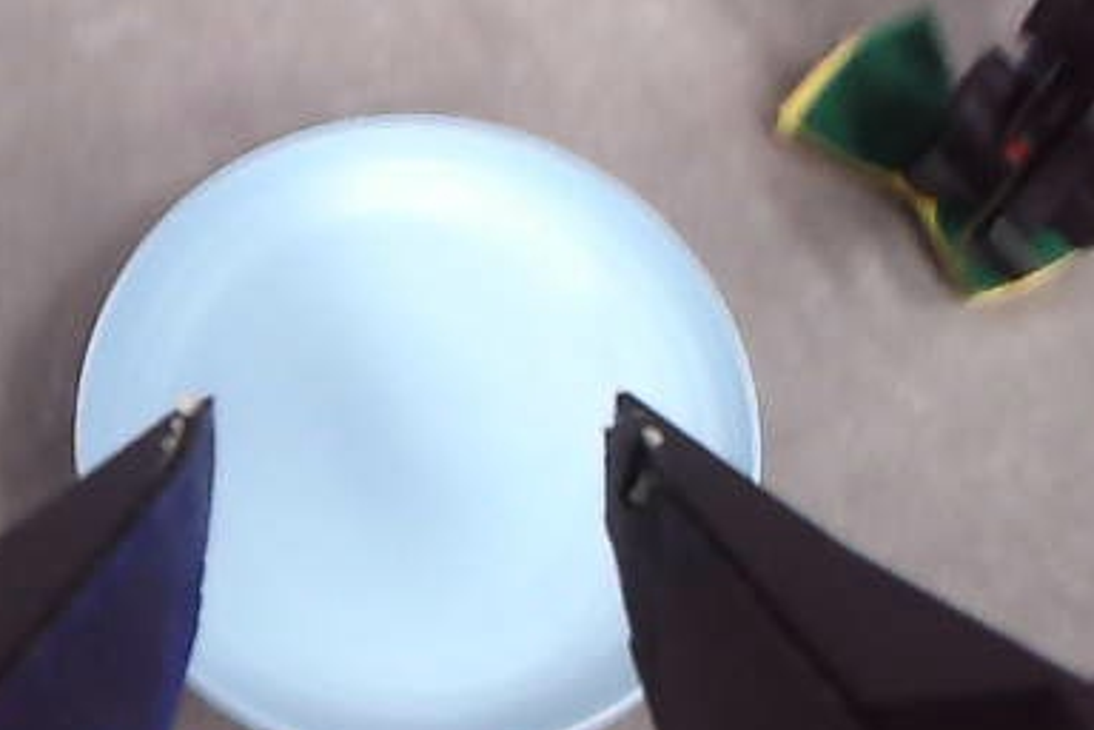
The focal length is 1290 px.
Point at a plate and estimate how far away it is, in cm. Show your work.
Position in the image: (411, 303)
Edges: (250, 727), (558, 148)
Apparent size = sqrt((558 - 250)^2 + (727 - 148)^2) = 656 px
Physical size ≈ 20.2 cm
Depth = focal length * physical size / apparent size = 1290 * 20.2 / 656 = 39.7 cm
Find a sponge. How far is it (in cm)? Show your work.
Position in the image: (867, 104)
Edges: (839, 46), (990, 299)
Apparent size = sqrt((990 - 839)^2 + (299 - 46)^2) = 295 px
Physical size ≈ 9.9 cm
Depth = focal length * physical size / apparent size = 1290 * 9.9 / 295 = 43.3 cm
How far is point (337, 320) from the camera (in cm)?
41.8
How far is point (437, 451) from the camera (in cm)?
39.9
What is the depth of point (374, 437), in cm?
40.0
